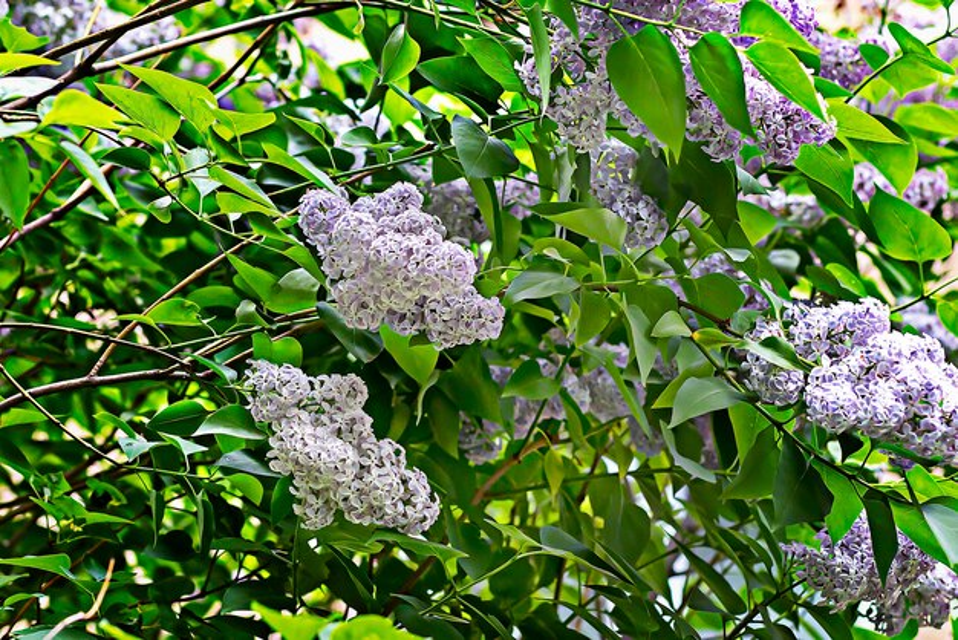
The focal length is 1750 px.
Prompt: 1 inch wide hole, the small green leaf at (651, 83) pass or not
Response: no

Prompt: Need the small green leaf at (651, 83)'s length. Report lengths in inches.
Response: 3.1 inches

